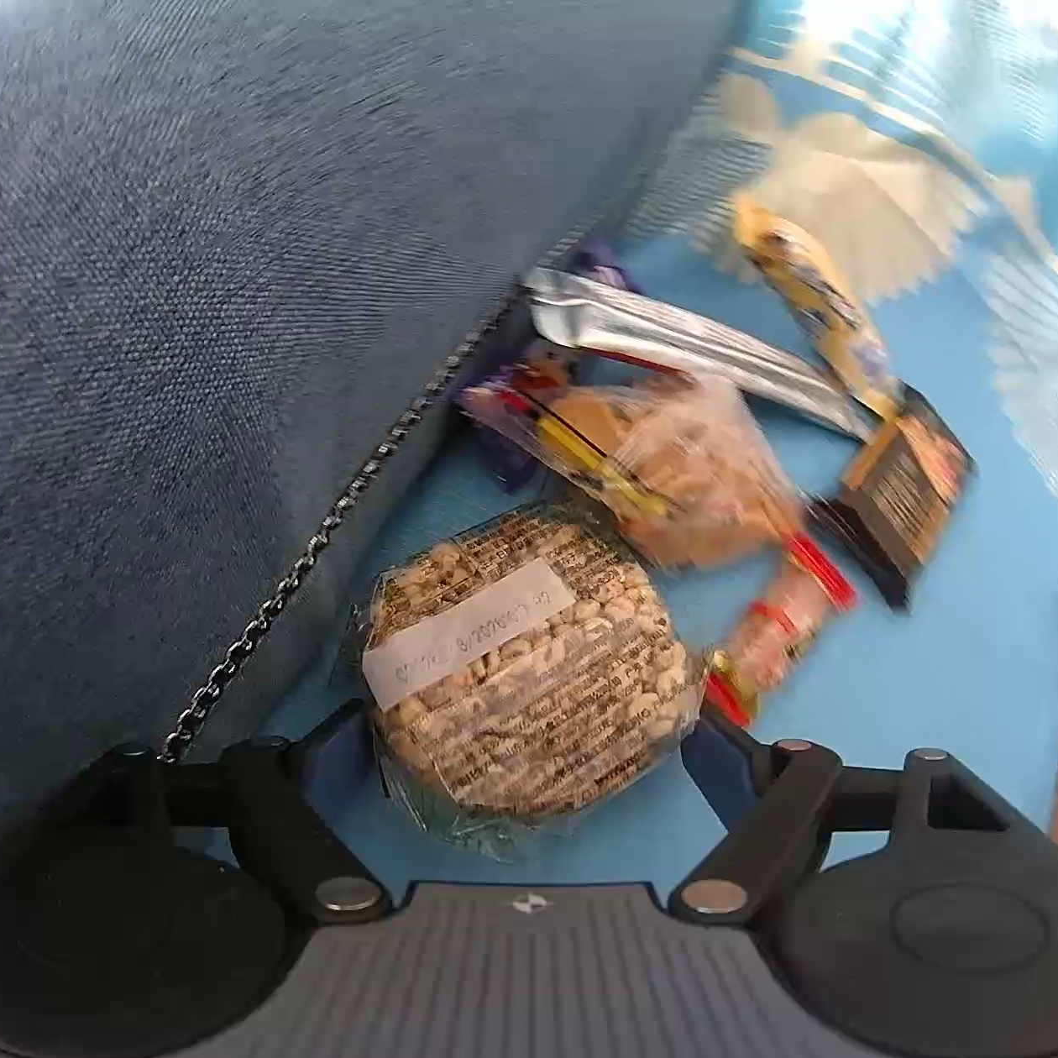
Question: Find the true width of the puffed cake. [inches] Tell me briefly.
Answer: The puffed cake: about 3 inches.

